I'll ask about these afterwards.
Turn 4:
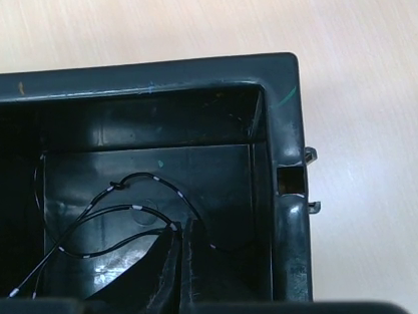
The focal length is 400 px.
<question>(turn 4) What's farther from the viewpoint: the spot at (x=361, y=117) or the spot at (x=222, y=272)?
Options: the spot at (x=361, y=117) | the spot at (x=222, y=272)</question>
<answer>the spot at (x=361, y=117)</answer>
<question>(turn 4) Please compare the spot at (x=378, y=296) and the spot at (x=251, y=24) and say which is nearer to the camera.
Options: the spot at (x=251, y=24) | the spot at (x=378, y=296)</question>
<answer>the spot at (x=378, y=296)</answer>
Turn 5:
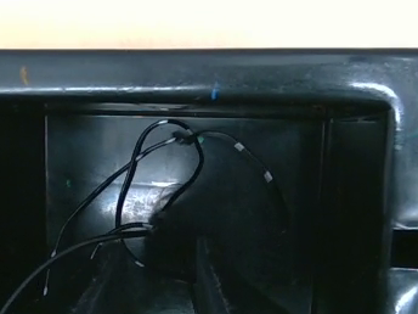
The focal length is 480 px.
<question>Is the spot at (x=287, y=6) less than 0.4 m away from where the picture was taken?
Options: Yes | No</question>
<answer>Yes</answer>
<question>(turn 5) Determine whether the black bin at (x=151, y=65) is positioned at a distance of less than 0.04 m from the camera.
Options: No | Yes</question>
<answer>No</answer>
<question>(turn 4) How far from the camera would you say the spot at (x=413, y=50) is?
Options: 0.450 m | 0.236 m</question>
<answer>0.236 m</answer>
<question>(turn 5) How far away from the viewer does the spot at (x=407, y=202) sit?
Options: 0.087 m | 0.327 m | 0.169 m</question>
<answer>0.087 m</answer>
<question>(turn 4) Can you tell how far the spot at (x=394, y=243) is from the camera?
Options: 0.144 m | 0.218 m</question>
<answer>0.218 m</answer>
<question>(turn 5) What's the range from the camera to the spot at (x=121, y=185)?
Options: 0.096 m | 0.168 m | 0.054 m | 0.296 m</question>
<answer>0.168 m</answer>
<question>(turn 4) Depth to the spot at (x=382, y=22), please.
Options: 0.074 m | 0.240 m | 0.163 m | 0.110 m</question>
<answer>0.240 m</answer>
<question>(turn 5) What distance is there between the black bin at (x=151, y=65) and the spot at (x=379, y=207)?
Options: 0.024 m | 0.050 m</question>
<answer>0.050 m</answer>
